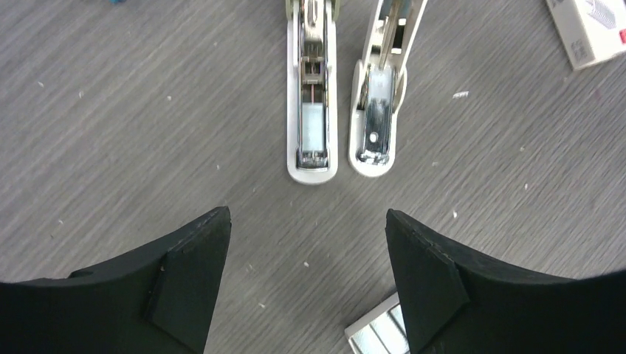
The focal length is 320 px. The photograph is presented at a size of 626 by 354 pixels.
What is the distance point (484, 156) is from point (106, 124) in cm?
23.3

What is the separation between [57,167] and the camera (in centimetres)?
18.8

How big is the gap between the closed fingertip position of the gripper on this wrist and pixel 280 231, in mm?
44

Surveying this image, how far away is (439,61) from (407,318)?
0.160 metres

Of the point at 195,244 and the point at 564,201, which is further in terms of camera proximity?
the point at 564,201

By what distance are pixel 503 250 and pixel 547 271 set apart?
2.9 centimetres

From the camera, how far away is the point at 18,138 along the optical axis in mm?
189

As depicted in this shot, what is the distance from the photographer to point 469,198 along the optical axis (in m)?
0.194

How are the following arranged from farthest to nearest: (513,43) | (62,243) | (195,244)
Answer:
1. (513,43)
2. (62,243)
3. (195,244)

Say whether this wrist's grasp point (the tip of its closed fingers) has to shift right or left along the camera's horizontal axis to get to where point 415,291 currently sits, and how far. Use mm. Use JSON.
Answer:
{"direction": "right", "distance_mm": 38}

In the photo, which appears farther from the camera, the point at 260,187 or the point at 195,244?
the point at 260,187

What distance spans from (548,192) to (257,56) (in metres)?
0.200

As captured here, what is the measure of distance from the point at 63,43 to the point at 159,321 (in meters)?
0.202

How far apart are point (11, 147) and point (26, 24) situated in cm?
7.8

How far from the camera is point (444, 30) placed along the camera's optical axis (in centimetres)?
20.5

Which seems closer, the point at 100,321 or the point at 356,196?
the point at 100,321

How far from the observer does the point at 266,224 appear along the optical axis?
0.618 feet

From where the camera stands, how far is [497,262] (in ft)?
0.282

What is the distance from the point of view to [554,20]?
0.677ft

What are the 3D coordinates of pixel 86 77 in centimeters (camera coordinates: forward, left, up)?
(19.4, 13.9, 6.1)

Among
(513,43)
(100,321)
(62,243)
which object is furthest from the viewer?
(513,43)

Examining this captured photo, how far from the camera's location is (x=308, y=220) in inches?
7.46

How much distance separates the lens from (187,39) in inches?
7.82

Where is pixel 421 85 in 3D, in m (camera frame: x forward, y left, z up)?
(0.201, -0.069, 0.059)

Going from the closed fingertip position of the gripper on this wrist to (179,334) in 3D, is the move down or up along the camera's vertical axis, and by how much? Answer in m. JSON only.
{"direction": "down", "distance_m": 0.028}

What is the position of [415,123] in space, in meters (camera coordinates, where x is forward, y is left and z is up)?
(0.198, -0.064, 0.034)

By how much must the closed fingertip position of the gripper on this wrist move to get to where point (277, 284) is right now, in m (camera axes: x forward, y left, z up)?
(0.036, 0.017, -0.044)
